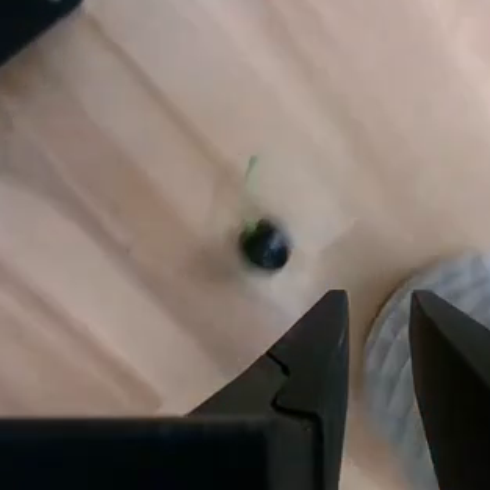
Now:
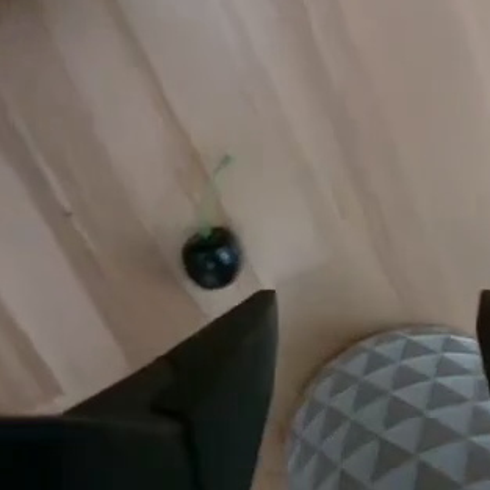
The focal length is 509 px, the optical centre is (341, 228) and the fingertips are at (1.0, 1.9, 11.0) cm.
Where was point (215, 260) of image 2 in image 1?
[268, 248]
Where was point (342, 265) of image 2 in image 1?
[368, 224]
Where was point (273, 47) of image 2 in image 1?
[266, 56]
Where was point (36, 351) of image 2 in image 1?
[136, 372]
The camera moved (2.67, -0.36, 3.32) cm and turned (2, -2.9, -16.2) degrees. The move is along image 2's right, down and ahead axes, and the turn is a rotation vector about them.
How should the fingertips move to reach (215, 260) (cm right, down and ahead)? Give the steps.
Match in image 1: (268, 248)
Lens distortion: small
Corrected for the turn = (268, 248) rotated by (-2, 2.9, 16.2) degrees = (289, 248)
Disparity in x = 289 - 215 = 74 px
Pixels from centre = 289 - 341 = -52 px
Depth = (focal length * move right - pixels from centre * move ahead) / disparity = (509 * 2.67 - (-52) * 3.32) / 74 = (1359.03 - (-172.64)) / 74 = 1531.67 / 74 = 20.7 cm
Right of the camera = (x - centre x) * depth / focal length = (215 - 341) * 20.7 / 509 = -5.1 cm
Down from the camera = (y - centre y) * depth / focal length = (260 - 228) * 20.7 / 509 = 1.3 cm
From the fingertips = (right, down, depth) - fingertips = (-5.1, 1.3, 20.7) - (1.0, 1.9, 11.0) = (-6.1, -0.6, 9.7) cm
Would the fingertips close on that exact spot? no
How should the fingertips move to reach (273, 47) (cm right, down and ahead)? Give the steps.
Match in image 1: (266, 56)
Lens distortion: small
Corrected for the turn = (266, 56) rotated by (-2, 2.9, 16.2) degrees = (340, 66)
Disparity in x = 340 - 273 = 67 px
Pixels from centre = 340 - 341 = -1 px
Depth = (focal length * move right - pixels from centre * move ahead) / disparity = (509 * 2.67 - (-1) * 3.32) / 67 = (1359.03 - (-3.32)) / 67 = 1362.35 / 67 = 20.3 cm
Right of the camera = (x - centre x) * depth / focal length = (273 - 341) * 20.3 / 509 = -2.7 cm
Down from the camera = (y - centre y) * depth / focal length = (47 - 228) * 20.3 / 509 = -7.2 cm
From the fingertips = (right, down, depth) - fingertips = (-2.7, -7.2, 20.3) - (1.0, 1.9, 11.0) = (-3.7, -9.1, 9.3) cm
Would the fingertips close on that exact spot? no
